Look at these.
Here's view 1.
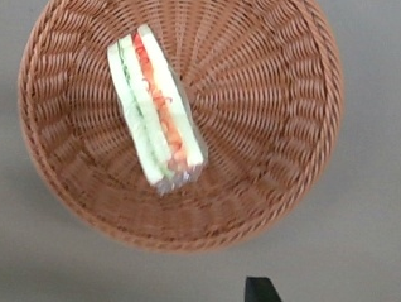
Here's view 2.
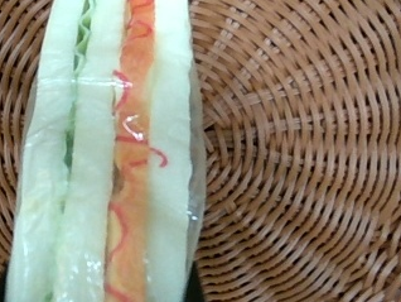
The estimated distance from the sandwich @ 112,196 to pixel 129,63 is 0.043 metres.
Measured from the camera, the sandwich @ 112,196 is 0.134 metres away.
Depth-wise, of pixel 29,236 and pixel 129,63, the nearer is pixel 29,236.
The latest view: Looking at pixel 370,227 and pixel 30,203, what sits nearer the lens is pixel 30,203.
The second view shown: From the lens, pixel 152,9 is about 0.160 metres away.
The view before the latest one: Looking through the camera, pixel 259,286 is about 0.141 metres away.
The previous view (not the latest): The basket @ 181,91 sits 0.411 metres from the camera.
